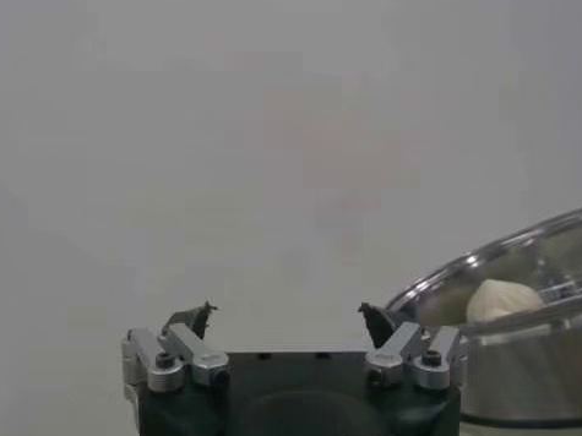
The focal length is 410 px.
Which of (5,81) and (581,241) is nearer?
(581,241)

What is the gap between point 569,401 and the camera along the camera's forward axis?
0.819ft

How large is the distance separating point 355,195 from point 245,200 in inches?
7.43

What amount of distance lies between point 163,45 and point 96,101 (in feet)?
0.49

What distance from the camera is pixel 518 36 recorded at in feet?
2.58

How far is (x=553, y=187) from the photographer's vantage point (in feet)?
2.43

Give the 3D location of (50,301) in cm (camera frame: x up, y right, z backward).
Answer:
(-13.6, -39.1, -62.7)

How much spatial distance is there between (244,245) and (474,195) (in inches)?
16.10

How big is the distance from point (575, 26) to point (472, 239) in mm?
469

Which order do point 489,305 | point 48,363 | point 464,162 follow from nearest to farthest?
1. point 489,305
2. point 48,363
3. point 464,162

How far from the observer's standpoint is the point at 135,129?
2.188 feet

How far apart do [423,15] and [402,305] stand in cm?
57.8

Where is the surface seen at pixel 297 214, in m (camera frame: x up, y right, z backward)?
(0.005, 0.009, -0.685)

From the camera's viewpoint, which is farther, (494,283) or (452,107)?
(452,107)

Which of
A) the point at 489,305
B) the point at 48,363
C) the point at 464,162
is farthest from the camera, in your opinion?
the point at 464,162

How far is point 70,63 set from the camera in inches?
26.09

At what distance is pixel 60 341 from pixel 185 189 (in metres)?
0.32

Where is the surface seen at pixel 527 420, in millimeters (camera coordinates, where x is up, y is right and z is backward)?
(-130, 151, -265)

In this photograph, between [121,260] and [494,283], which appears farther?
[121,260]

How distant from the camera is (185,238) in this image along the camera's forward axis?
2.165ft

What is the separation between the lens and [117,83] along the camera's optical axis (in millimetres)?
670

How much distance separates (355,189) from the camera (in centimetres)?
70.4

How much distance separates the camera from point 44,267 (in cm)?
63.1
